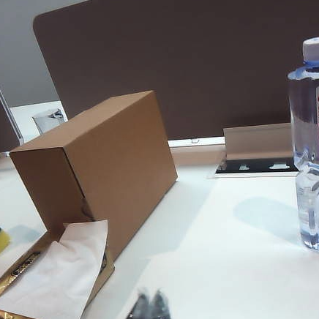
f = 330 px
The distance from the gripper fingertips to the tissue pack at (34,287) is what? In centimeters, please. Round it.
31 cm
